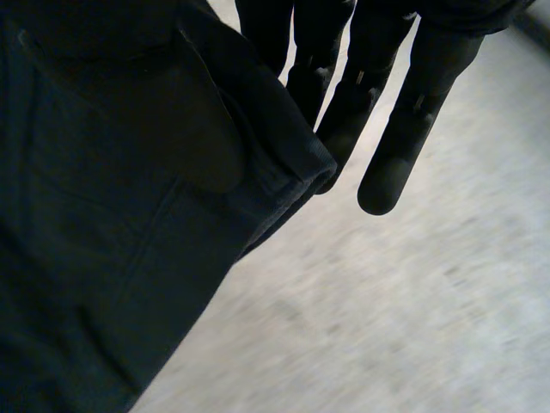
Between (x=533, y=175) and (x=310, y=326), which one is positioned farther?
(x=533, y=175)

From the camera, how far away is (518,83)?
98.9 centimetres

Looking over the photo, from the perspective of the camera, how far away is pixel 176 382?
0.426 metres

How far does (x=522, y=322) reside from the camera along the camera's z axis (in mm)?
611

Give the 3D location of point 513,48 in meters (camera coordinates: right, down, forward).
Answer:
(0.776, -0.498, 1.078)

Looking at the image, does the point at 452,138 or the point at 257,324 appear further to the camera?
the point at 452,138

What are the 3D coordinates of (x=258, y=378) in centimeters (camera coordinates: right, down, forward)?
(-1.9, 23.6, 45.5)

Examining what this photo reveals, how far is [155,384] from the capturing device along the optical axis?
41.9 cm

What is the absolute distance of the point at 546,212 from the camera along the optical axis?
30.10 inches

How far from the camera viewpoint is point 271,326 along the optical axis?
19.31 inches

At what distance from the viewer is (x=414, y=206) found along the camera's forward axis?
665 mm

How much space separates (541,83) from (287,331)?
1.109 meters

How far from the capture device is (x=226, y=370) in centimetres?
44.8

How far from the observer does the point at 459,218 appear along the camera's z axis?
685 mm

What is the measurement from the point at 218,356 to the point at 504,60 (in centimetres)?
116.6

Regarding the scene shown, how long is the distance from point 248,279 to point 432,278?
33.6 centimetres

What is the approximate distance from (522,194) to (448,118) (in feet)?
0.792

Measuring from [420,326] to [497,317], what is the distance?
0.166 meters

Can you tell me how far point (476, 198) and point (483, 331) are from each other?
0.930 ft

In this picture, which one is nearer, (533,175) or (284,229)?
(284,229)

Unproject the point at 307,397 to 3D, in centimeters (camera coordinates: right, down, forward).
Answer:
(4.8, 26.5, 46.1)
